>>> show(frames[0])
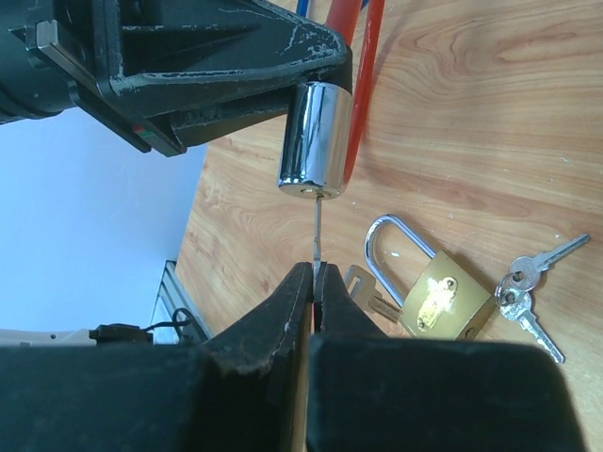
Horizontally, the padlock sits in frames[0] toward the right.
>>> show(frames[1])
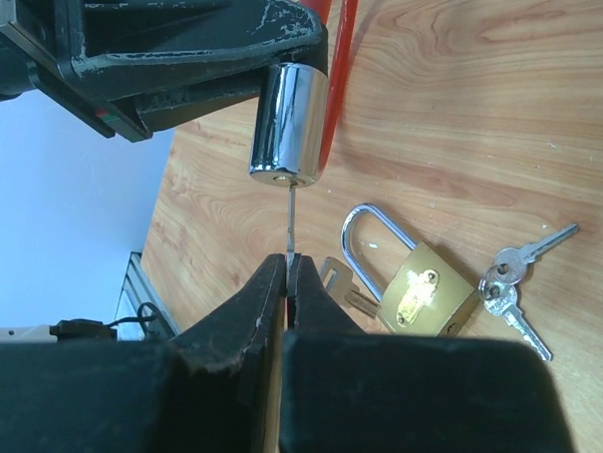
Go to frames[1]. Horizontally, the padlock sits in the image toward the right.
